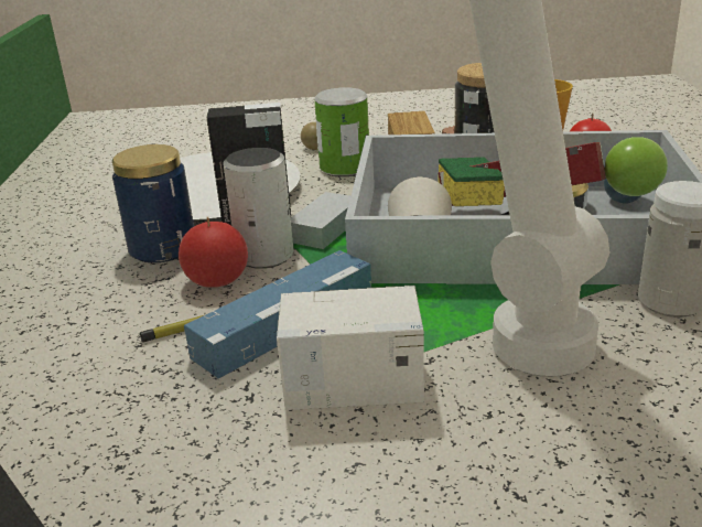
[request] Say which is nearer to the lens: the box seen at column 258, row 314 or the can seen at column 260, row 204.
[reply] For the box seen at column 258, row 314 versus the can seen at column 260, row 204, closer to the camera is the box.
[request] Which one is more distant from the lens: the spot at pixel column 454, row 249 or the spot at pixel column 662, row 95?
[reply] Between the spot at pixel column 454, row 249 and the spot at pixel column 662, row 95, the more distant from the lens is the spot at pixel column 662, row 95.
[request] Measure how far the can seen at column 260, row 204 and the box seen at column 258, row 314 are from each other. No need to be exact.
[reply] The segment joining the can seen at column 260, row 204 and the box seen at column 258, row 314 has a length of 16 centimetres.
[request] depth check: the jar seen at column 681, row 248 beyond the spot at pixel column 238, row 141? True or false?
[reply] false
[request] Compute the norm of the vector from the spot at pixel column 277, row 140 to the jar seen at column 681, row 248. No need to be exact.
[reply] The vector from the spot at pixel column 277, row 140 to the jar seen at column 681, row 248 has a length of 44 centimetres.
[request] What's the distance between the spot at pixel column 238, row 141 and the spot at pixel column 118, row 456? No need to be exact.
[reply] Between the spot at pixel column 238, row 141 and the spot at pixel column 118, row 456, the distance is 39 centimetres.
